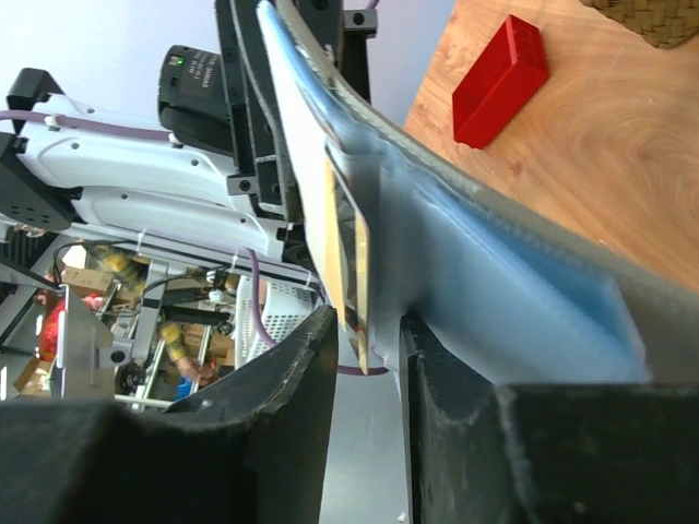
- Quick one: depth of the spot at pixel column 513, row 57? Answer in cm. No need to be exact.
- 36 centimetres
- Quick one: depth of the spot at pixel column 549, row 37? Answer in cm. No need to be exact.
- 38 centimetres
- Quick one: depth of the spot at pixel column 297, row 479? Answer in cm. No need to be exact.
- 9 centimetres
